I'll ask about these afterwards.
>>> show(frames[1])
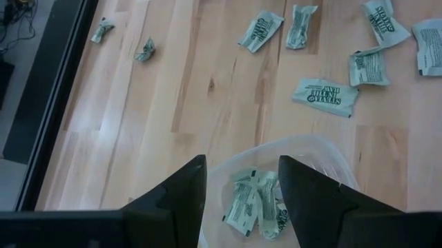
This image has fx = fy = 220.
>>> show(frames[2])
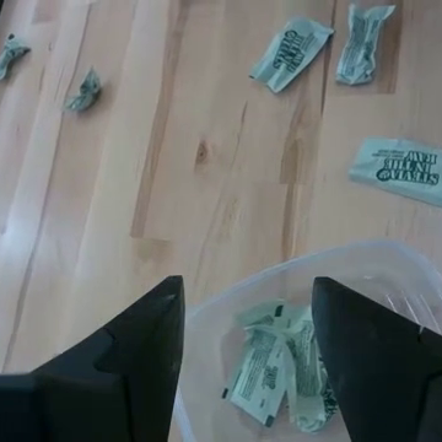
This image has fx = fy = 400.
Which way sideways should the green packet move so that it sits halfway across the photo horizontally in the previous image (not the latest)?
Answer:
Left
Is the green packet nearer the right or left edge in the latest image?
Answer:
Right
